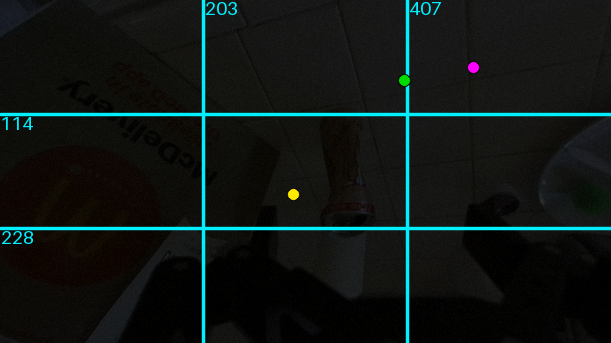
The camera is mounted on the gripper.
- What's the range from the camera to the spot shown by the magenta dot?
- 35.7 cm
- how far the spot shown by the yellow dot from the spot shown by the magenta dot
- 30.6 cm
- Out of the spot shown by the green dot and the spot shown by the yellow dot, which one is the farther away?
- the spot shown by the yellow dot
